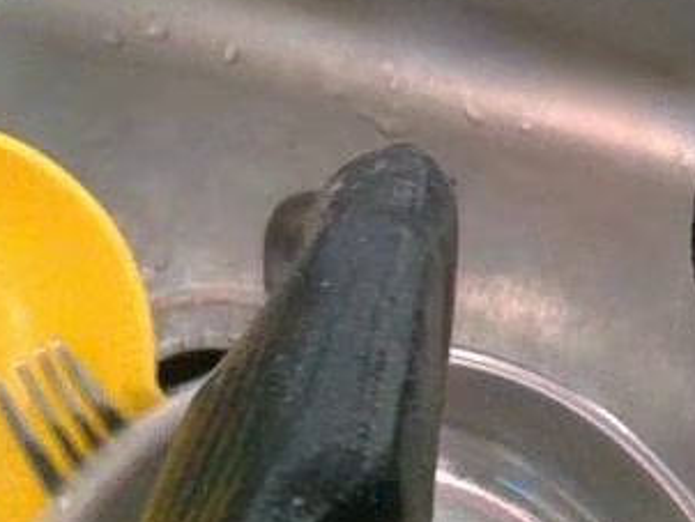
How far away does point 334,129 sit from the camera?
12.60 inches

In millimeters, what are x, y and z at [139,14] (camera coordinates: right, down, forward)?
(-71, -85, 322)

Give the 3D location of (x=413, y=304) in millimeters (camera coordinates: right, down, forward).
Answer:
(5, 3, 70)

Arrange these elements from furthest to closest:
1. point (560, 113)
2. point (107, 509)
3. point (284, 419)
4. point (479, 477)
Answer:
point (560, 113)
point (479, 477)
point (107, 509)
point (284, 419)

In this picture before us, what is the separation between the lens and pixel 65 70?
0.317 metres

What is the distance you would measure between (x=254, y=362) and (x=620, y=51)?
0.848 ft

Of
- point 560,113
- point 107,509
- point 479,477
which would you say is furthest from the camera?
point 560,113

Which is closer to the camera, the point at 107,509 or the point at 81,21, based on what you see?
the point at 107,509

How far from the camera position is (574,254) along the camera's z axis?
0.987 ft

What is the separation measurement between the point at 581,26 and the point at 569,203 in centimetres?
6.1

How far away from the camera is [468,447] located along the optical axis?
26.3cm

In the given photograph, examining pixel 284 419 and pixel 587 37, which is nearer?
pixel 284 419

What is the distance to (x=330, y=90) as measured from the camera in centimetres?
32.4

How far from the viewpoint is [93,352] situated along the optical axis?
0.234 meters

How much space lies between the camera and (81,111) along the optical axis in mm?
312

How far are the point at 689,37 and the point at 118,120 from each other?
0.617ft

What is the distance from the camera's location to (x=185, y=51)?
324mm

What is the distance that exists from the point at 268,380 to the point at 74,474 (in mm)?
171

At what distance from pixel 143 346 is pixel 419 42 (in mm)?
143

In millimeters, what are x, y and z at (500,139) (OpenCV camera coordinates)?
(53, -43, 319)

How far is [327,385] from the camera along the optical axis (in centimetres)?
6.3
